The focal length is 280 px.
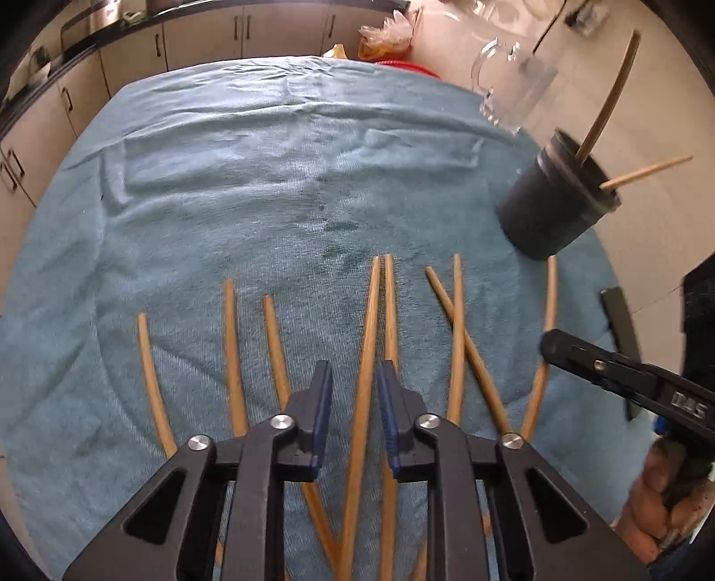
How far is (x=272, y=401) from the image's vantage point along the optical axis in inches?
4.90

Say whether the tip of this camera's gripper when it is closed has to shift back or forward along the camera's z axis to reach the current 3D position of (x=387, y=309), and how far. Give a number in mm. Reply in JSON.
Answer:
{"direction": "forward", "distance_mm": 24}

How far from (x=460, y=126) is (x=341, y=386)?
0.332 m

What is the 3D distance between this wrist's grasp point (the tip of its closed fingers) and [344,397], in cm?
1.7

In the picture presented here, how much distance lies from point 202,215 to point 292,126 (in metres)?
0.125

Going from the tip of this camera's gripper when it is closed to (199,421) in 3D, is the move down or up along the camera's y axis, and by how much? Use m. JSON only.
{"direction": "down", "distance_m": 0.026}

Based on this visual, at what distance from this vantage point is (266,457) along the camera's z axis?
6.1 cm

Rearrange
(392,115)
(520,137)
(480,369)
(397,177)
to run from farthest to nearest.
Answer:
(520,137)
(392,115)
(397,177)
(480,369)

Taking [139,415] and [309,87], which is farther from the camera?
[309,87]

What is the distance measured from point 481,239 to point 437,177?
0.070m

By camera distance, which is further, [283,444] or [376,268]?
[376,268]

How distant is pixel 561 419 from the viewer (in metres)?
0.153

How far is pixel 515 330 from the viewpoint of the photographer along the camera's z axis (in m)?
0.175

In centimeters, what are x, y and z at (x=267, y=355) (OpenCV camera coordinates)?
(-4.5, 2.9, 13.3)

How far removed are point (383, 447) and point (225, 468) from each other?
8.7 centimetres

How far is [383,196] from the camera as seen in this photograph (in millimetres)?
196

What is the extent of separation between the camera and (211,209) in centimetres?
15.9

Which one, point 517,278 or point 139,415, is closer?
point 139,415

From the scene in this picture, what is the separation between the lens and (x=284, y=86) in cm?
24.7

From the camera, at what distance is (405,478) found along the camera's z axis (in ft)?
0.220

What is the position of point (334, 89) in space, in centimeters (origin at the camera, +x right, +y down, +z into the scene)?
(-2.6, -25.1, 26.1)

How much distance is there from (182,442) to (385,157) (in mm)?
252

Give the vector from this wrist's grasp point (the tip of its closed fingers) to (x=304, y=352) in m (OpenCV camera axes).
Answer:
(-0.026, -0.007, 0.008)

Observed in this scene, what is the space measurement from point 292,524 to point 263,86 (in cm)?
39.9

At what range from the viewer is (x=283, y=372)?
0.128 m

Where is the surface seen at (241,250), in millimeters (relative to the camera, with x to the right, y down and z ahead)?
(-68, -28, 153)

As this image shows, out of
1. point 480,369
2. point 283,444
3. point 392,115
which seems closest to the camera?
point 283,444
